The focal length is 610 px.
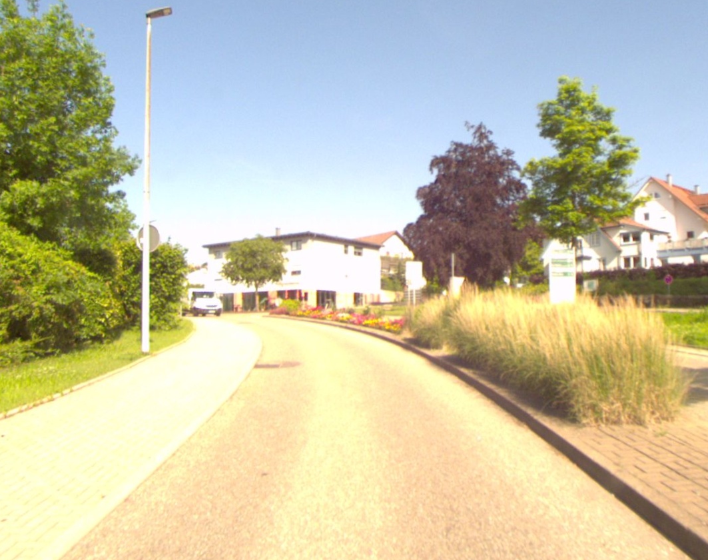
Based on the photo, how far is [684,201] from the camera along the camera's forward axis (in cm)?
7349

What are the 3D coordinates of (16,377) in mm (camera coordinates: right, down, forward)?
(-5693, 1654, 10580)

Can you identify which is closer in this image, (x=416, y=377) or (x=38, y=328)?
(x=416, y=377)

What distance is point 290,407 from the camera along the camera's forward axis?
8.50 meters

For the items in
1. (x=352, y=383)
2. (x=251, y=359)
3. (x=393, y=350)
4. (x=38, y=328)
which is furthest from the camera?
(x=393, y=350)

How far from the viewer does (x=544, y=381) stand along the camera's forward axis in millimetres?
6572

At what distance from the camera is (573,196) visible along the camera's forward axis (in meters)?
25.4

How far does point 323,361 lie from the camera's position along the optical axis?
13700 mm

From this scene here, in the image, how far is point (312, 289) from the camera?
231 feet

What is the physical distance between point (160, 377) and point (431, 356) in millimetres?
5513

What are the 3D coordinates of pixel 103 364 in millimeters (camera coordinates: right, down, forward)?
(-4828, 1652, 12045)

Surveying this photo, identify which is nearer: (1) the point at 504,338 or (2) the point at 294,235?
(1) the point at 504,338

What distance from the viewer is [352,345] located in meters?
17.4

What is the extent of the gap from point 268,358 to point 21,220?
6.05 meters

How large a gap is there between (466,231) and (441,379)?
49032 millimetres

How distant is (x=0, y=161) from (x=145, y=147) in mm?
3086

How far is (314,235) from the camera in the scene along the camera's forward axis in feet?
233

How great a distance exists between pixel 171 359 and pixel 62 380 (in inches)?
157

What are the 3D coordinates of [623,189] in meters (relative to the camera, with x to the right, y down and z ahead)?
(10.96, -3.64, 23.97)

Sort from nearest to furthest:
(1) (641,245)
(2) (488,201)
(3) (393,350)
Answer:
(3) (393,350) → (2) (488,201) → (1) (641,245)

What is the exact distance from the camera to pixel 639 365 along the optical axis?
5.62 m

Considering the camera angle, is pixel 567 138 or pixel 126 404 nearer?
pixel 126 404

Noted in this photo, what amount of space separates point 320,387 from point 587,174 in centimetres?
2018
